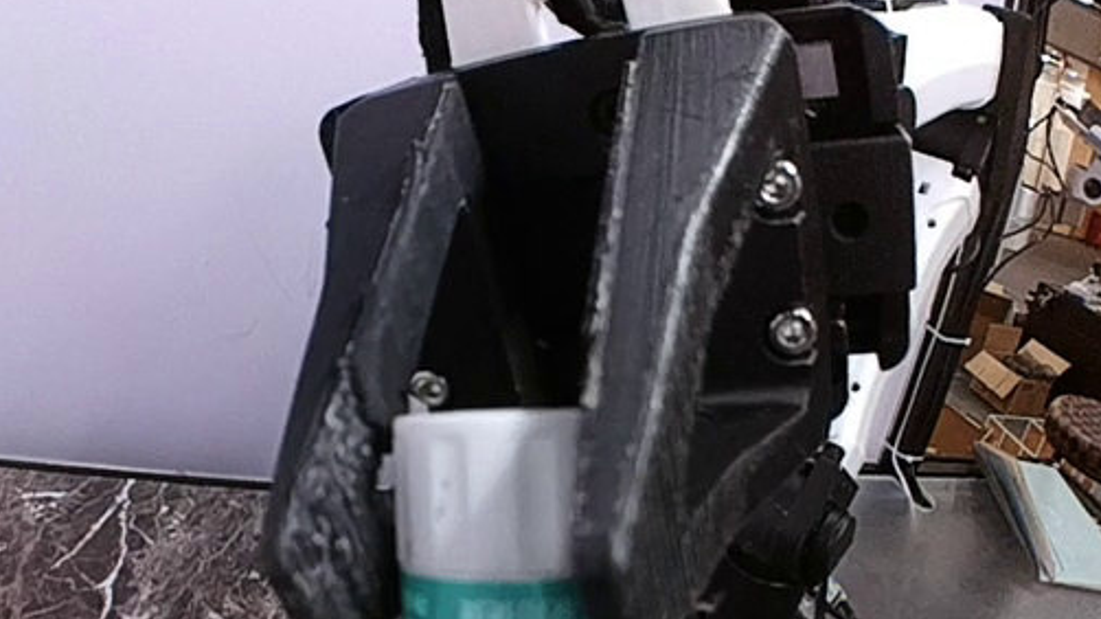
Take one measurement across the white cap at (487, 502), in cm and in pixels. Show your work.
Real span ≈ 1.4 cm
Edge pixels: (487, 411), (487, 580)
Span in the image = 580 − 411 = 169 px
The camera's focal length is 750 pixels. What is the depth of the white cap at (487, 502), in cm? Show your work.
Depth = focal length × real span ÷ span in the image = 750 × 1.4 ÷ 169 = 6.2 cm
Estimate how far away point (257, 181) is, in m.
0.528
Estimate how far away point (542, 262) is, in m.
0.123
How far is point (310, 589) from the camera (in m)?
0.061
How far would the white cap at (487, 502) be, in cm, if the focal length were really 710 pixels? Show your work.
Depth = focal length × real span ÷ span in the image = 710 × 1.4 ÷ 169 = 5.9 cm
